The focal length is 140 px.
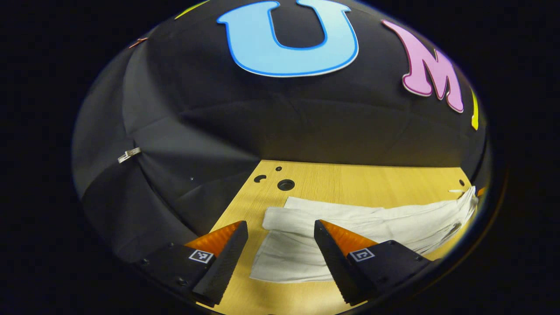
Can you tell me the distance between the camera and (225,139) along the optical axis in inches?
18.62

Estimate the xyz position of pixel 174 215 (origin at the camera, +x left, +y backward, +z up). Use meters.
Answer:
(0.480, -0.453, -0.281)

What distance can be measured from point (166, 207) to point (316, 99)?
719 millimetres

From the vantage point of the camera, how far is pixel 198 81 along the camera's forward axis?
0.962 feet

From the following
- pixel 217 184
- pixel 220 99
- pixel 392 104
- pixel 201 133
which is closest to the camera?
pixel 392 104

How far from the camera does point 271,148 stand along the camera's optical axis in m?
0.471

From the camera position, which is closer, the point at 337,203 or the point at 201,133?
the point at 337,203

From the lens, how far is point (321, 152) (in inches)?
17.05

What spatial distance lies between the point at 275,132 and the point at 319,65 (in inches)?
9.86

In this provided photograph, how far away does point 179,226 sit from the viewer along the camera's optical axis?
18.26 inches

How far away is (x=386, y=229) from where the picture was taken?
20.9 cm

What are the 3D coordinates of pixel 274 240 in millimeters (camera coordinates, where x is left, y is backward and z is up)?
(13, -258, -197)

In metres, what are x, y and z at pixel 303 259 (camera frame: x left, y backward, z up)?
(-0.046, -0.206, -0.219)

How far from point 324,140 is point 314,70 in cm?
22.4

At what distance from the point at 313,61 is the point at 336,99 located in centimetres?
11.3

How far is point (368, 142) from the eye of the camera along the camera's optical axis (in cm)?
34.8

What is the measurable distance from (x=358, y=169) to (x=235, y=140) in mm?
445

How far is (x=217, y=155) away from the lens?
499 mm

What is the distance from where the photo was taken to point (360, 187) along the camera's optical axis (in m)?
0.364

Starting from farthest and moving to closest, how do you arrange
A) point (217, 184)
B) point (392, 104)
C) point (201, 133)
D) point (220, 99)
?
point (217, 184) → point (201, 133) → point (220, 99) → point (392, 104)

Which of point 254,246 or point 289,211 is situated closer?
point 254,246

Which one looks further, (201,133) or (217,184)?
(217,184)

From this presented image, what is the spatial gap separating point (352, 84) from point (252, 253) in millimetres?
471
